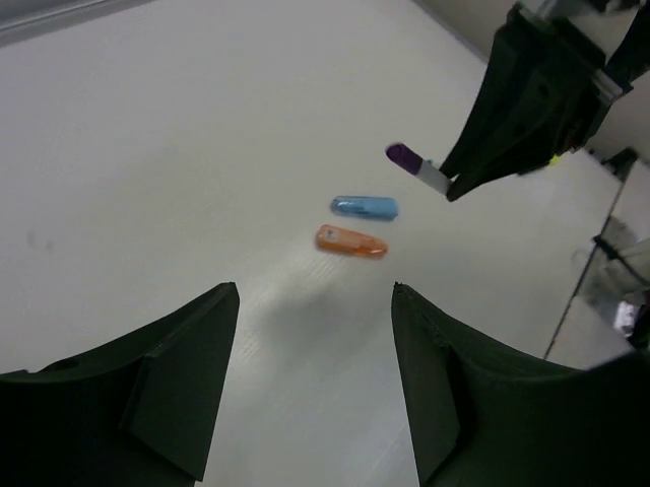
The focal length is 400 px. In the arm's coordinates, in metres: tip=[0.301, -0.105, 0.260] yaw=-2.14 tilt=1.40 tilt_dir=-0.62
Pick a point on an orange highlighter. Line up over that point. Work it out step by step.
Orange highlighter: pixel (350, 241)
Spot straight below the gripper: (243, 397)
Offset right in the image ~ 0.105 m
Offset up in the image ~ 0.170 m
Image right, in the arm's axes = (cos(yaw), sin(yaw)) = (cos(-2.14), sin(-2.14)) = (-0.539, -0.842)
Image up, in the arm's axes = (-sin(yaw), cos(yaw)) = (0.842, -0.539)
Move = offset right * image right + offset up * image up = 0.105 * (-0.539, -0.842) + 0.170 * (0.842, -0.539) = (0.087, -0.180) m
Goal = tip + move = (0.301, -0.105) + (0.087, -0.180) = (0.388, -0.285) m
Length of the move = sqrt(0.087**2 + (-0.180)**2) = 0.200 m
Lined up already (within 0.02 m)? 0.200 >= 0.02, so no
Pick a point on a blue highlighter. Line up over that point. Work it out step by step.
Blue highlighter: pixel (365, 208)
Spot straight below the gripper: (243, 397)
Offset right in the image ~ 0.124 m
Offset up in the image ~ 0.220 m
Image right, in the arm's axes = (cos(yaw), sin(yaw)) = (cos(-2.14), sin(-2.14)) = (-0.539, -0.842)
Image up, in the arm's axes = (-sin(yaw), cos(yaw)) = (0.842, -0.539)
Move = offset right * image right + offset up * image up = 0.124 * (-0.539, -0.842) + 0.220 * (0.842, -0.539) = (0.118, -0.223) m
Goal = tip + move = (0.301, -0.105) + (0.118, -0.223) = (0.419, -0.328) m
Length of the move = sqrt(0.118**2 + (-0.223)**2) = 0.252 m
Lined up already (within 0.02 m)? 0.252 >= 0.02, so no
